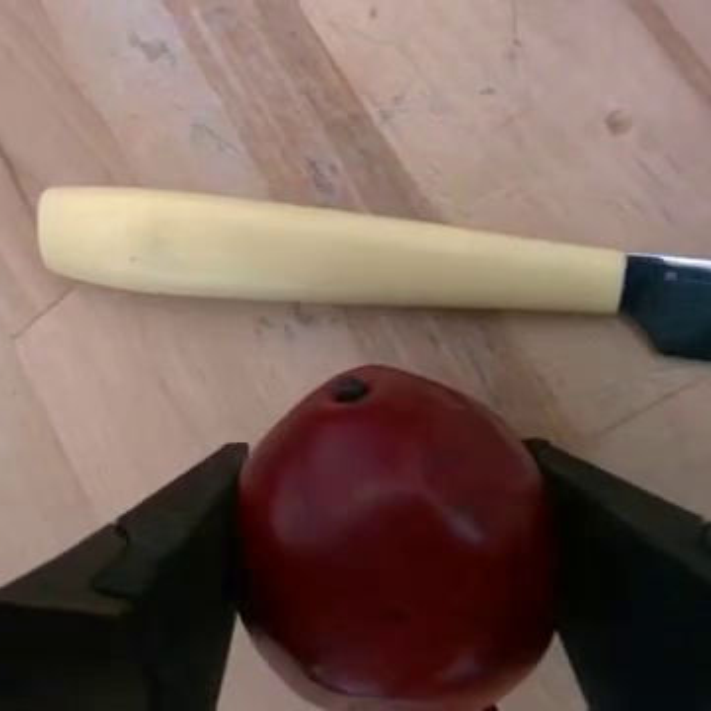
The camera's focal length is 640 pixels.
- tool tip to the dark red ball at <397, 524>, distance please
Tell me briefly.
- About 3.5 centimetres from the dark red ball at <397, 524>.
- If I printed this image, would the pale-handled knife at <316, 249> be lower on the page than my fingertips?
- No.
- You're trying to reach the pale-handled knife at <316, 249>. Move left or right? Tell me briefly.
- Left for the pale-handled knife at <316, 249>.
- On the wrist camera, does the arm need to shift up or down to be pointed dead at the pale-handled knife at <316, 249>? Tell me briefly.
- I'd say up.
